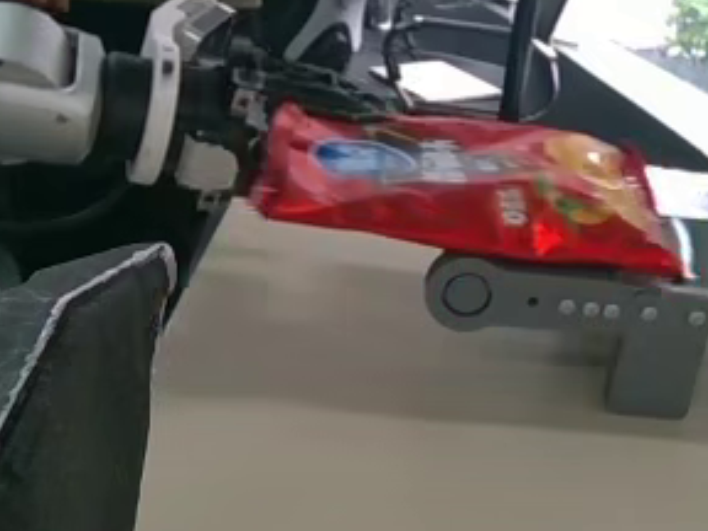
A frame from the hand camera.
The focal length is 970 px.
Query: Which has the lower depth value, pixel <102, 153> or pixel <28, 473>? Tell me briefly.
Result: That's pixel <28, 473>.
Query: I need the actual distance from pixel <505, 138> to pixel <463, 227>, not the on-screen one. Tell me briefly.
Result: My estimate is 8.5 cm.
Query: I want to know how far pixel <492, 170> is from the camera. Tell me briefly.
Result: Somewhere near 47.1 cm.
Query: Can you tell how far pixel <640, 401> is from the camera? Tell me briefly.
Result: Maybe 44.9 cm.
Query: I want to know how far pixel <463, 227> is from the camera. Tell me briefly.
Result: It's 43.9 cm away.
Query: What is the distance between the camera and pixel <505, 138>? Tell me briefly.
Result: Depth: 50.2 cm.
